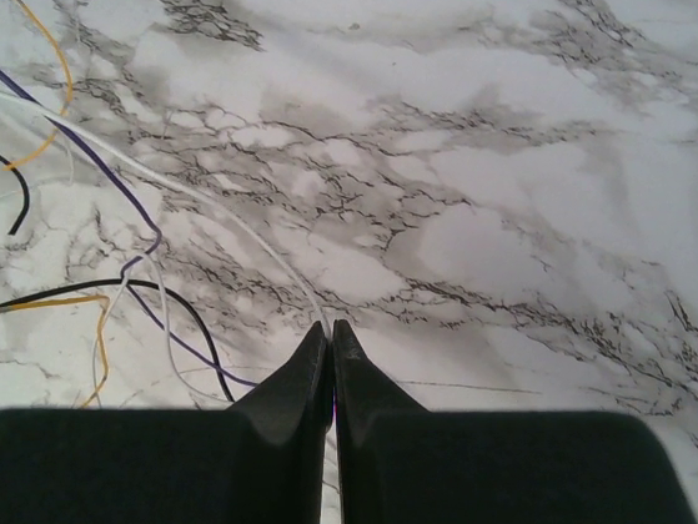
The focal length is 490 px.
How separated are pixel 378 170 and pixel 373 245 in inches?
1.63

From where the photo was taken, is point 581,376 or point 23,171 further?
point 23,171

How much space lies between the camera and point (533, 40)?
27.3 centimetres

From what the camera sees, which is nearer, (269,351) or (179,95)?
(269,351)

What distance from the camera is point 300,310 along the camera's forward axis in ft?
0.838

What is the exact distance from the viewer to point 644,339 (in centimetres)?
23.7

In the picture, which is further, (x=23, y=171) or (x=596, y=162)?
(x=23, y=171)

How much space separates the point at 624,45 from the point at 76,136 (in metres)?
0.314

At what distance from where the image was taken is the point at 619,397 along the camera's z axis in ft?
0.763

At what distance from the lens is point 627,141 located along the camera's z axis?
25.7 cm

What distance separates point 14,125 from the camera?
0.294 m

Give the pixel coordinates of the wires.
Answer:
(130, 197)

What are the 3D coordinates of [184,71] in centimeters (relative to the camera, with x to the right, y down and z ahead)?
(-9.8, -11.3, 29.0)

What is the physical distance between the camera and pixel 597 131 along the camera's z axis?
10.20 inches

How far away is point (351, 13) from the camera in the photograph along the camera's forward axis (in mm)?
287

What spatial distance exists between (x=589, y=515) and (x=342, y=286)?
0.227 m

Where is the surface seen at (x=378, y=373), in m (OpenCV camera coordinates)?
(0.006, 0.023, 0.101)

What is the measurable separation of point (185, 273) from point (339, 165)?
0.336 feet
